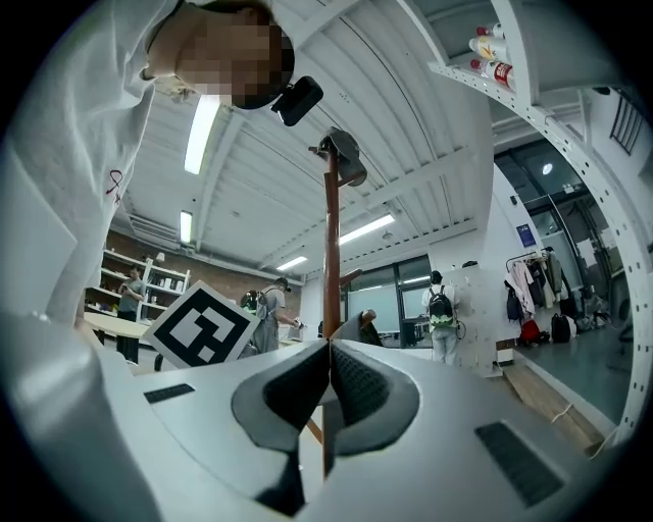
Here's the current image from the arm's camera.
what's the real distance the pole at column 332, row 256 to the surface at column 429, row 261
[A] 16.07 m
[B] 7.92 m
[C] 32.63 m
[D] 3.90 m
D
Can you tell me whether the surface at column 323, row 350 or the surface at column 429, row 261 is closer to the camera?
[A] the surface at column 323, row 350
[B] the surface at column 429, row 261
A
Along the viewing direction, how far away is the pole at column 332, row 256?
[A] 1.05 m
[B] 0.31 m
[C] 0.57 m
B
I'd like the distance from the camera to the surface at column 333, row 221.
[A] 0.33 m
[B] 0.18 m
A
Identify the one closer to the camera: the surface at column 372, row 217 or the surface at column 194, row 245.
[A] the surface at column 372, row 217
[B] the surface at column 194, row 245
A
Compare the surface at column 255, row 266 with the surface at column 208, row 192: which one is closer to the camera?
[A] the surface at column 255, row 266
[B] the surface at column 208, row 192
B
